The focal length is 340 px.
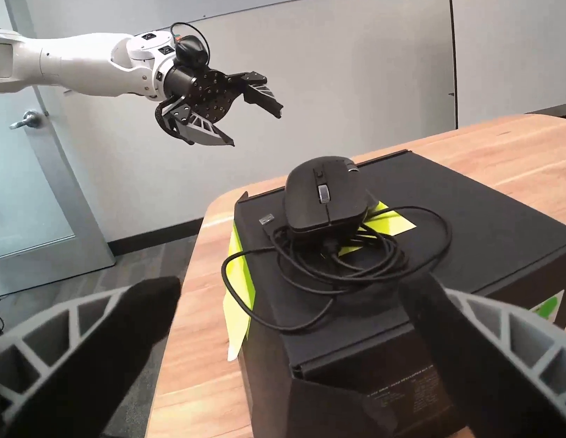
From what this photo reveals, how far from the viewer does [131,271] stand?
202.3cm

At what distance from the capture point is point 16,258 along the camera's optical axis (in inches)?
78.06

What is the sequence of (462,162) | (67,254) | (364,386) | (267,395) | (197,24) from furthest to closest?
(67,254) → (197,24) → (462,162) → (267,395) → (364,386)

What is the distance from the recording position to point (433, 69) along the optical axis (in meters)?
2.022

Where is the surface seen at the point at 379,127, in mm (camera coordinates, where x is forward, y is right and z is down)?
(2133, 624, -590)

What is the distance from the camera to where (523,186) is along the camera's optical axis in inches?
21.31

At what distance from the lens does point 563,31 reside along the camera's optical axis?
174.3cm

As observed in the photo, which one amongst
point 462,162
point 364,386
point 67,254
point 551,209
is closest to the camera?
point 364,386

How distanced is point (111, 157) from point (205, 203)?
62.5cm

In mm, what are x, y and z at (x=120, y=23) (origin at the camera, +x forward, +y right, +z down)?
(1621, -863, -1021)

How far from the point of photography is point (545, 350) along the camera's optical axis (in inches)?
2.73

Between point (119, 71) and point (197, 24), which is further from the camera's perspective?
point (197, 24)

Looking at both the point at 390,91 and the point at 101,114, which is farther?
the point at 390,91

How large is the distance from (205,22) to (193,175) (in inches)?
34.83

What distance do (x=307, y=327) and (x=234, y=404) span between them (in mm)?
192

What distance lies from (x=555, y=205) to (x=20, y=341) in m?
0.632

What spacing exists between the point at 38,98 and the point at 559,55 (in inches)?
122.97

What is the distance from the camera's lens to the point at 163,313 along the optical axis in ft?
0.331

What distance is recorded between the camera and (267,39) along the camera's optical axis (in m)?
1.794

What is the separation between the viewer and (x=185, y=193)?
211.7cm

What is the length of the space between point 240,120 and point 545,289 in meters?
1.926

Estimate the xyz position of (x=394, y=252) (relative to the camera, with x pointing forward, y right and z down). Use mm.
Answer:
(203, 67, 20)

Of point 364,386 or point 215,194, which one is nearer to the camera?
point 364,386
